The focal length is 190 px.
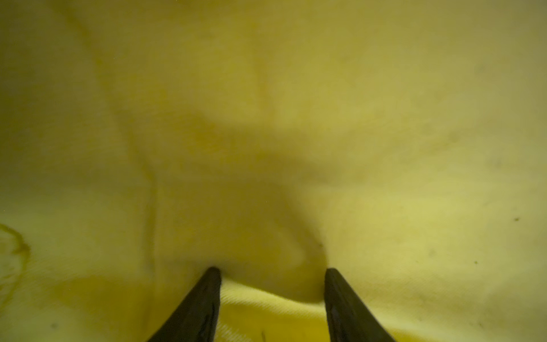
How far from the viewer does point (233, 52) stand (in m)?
0.071

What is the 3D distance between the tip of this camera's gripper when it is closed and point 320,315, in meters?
0.035

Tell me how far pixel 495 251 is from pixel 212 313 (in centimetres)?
13.5

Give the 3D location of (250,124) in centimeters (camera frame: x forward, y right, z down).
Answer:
(7.9, -0.9, -1.8)

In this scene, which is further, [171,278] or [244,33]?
[171,278]

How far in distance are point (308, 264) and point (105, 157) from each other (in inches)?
3.91

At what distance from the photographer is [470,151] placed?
8.4cm

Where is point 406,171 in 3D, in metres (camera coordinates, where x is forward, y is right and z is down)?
(0.085, 0.059, 0.000)

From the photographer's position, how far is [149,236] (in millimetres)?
84

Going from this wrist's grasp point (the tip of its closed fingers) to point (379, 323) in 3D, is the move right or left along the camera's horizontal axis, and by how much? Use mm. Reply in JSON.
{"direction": "right", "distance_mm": 35}

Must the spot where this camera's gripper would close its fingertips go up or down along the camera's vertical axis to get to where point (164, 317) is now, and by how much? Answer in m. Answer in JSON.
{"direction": "down", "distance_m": 0.018}

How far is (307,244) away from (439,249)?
6.3 cm

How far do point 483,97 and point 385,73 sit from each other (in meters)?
0.045

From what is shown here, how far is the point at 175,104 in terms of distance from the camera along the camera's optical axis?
0.237 ft

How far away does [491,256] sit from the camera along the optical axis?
0.091m

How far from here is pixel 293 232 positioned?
0.092 m

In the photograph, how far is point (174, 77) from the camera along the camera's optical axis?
70 mm

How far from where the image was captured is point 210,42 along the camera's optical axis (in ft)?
0.225

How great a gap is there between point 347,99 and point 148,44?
0.076 m

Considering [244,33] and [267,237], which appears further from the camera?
[267,237]

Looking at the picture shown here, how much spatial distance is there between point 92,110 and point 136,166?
2.3 cm

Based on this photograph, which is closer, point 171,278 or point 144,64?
point 144,64

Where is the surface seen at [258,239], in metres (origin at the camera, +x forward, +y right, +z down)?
(0.091, -0.007, 0.031)

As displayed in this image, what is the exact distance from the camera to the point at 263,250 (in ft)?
0.305

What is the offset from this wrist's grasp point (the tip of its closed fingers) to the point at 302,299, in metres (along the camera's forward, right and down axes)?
(0.007, 0.016, 0.013)
